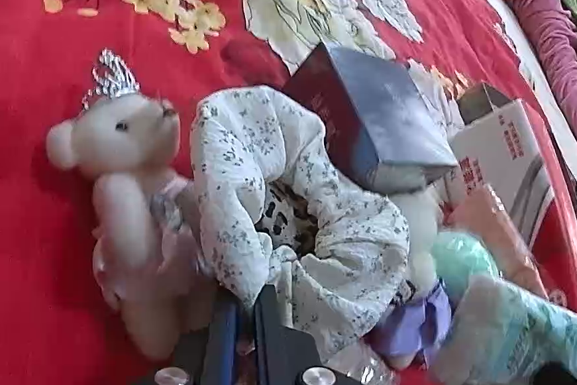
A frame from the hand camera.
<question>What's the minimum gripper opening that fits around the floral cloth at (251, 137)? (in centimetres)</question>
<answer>9.1 centimetres, roughly.</answer>
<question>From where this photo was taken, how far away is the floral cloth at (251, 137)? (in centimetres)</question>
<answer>Around 14.1 centimetres.</answer>
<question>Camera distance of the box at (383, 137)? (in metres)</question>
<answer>I'd estimate 0.180 metres.</answer>
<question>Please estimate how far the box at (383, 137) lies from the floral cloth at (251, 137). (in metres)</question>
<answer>0.073 metres or so.</answer>
